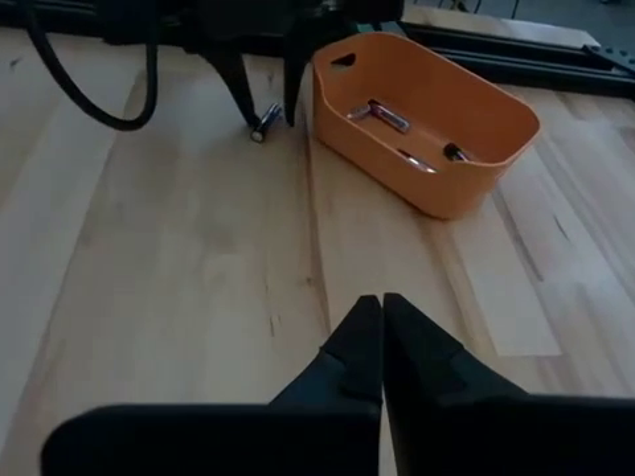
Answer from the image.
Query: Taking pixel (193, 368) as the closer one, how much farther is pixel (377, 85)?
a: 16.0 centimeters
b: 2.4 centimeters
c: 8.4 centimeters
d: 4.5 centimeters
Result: a
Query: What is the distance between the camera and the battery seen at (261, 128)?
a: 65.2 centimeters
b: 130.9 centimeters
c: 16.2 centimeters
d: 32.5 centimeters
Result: d
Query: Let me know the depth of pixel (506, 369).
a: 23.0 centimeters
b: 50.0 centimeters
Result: a
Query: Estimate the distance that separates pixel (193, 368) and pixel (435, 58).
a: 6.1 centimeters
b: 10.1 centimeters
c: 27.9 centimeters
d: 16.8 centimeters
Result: c
